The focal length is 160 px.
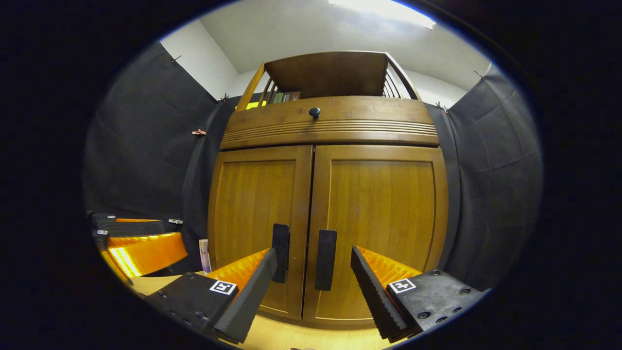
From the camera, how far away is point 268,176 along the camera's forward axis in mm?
326

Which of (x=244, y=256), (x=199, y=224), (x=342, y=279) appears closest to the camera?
(x=342, y=279)

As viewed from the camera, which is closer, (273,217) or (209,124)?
(273,217)

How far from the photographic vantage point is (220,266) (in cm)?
30.7

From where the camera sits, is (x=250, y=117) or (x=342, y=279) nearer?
(x=342, y=279)

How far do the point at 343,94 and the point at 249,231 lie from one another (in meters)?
0.821

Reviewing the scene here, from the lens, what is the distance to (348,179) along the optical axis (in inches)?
11.10

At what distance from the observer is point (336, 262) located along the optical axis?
250mm

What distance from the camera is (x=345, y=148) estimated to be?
29.5cm

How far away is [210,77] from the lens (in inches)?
40.19

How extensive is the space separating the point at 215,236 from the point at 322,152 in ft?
1.171

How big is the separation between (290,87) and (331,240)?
2.684ft

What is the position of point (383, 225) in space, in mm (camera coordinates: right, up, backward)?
(128, -95, -245)

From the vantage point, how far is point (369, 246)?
0.243m

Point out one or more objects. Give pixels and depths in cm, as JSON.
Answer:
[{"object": "upright black handles", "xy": [325, 260], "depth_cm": 22.9}, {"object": "shoe cabinet", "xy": [330, 121], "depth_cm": 32.0}]

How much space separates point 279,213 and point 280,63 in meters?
0.723

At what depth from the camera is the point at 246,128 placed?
37.5 centimetres

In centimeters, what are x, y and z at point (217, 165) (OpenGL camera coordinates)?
(-25.5, 4.2, -36.4)
